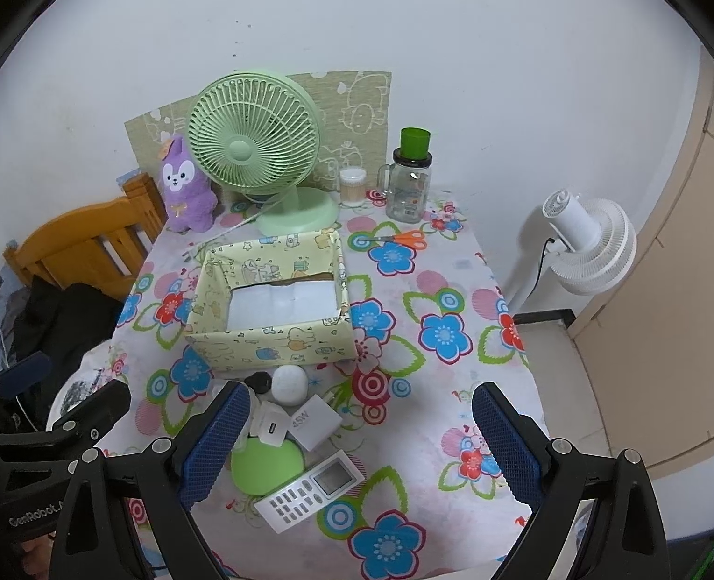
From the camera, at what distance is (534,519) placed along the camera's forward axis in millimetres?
39

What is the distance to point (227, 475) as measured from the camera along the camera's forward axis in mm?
268

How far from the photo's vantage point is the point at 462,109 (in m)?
0.500

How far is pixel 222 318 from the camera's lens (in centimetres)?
37.9

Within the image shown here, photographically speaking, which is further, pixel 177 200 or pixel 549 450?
pixel 177 200

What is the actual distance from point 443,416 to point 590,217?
620mm

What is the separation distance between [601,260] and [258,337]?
725mm

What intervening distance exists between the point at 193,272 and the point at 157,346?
16.2 cm

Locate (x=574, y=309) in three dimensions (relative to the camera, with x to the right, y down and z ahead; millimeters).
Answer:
(1118, 86, 1167)

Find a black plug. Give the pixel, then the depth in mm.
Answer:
(258, 381), 351 mm

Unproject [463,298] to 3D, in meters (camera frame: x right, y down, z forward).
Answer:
(0.170, 0.013, 0.437)

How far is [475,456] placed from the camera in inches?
11.13

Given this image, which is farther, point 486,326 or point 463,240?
point 463,240

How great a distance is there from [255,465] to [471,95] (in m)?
0.744

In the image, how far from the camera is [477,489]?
25.6 centimetres

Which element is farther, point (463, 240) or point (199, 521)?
point (463, 240)

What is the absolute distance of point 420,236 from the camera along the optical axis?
53.2 centimetres

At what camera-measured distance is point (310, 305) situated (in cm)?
42.2
